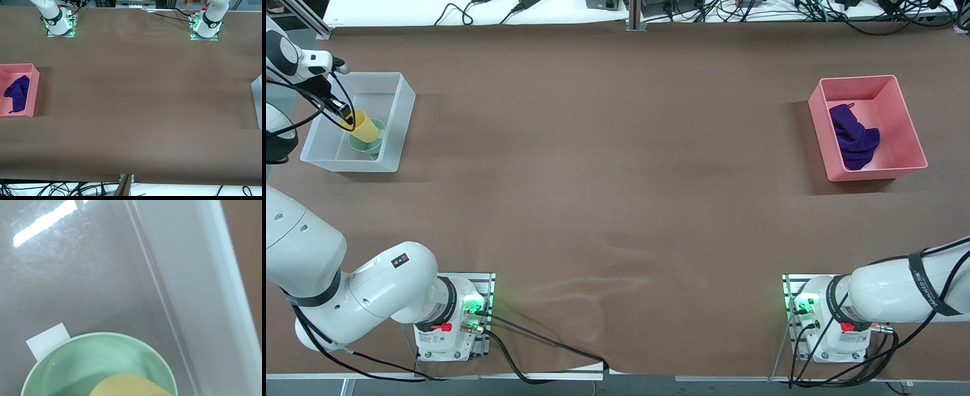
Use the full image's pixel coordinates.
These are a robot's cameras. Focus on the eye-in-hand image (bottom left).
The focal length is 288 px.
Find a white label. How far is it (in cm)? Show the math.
Pixel: (47, 341)
Endpoints: (31, 351), (66, 332)
Span in the image = √((66 - 31)² + (351 - 332)²) = 40 px
Actual span ≈ 3.5 cm
Depth = focal length × actual span / span in the image = 288 × 3.5 / 40 = 25.2 cm
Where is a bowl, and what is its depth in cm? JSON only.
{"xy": [72, 383], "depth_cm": 24.0}
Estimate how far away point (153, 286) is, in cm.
23.9
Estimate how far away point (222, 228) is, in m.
0.232
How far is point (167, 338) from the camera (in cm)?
25.4
